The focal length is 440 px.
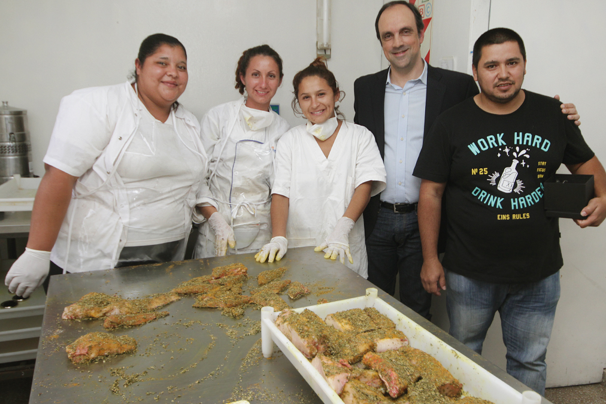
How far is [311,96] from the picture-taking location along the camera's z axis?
222 centimetres

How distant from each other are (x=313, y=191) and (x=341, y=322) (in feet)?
3.76

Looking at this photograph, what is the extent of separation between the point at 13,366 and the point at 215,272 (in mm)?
1658

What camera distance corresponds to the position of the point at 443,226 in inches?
86.2

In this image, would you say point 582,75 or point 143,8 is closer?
point 582,75

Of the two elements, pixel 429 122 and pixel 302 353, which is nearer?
pixel 302 353

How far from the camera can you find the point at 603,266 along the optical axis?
2523 mm

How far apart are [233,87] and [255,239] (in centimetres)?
136

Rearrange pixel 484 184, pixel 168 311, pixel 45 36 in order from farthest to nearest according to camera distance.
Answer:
pixel 45 36 > pixel 484 184 > pixel 168 311

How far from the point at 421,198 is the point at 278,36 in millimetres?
1931

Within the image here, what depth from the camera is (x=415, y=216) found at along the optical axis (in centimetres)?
232

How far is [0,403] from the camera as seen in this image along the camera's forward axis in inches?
100

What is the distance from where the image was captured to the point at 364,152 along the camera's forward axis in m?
2.25

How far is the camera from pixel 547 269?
1.79m

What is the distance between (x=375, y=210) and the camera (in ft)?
7.73

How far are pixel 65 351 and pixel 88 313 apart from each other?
7.6 inches

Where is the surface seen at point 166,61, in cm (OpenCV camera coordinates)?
(-59, -60, 193)

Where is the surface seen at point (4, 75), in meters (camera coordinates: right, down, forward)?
(-1.89, -0.80, 2.85)

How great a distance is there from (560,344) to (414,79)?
1.78 m

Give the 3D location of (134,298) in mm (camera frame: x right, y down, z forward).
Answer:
(-567, 325, 1505)

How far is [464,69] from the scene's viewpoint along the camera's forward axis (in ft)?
7.70

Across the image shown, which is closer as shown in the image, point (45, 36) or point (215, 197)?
point (215, 197)

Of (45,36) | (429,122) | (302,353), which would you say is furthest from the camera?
(45,36)
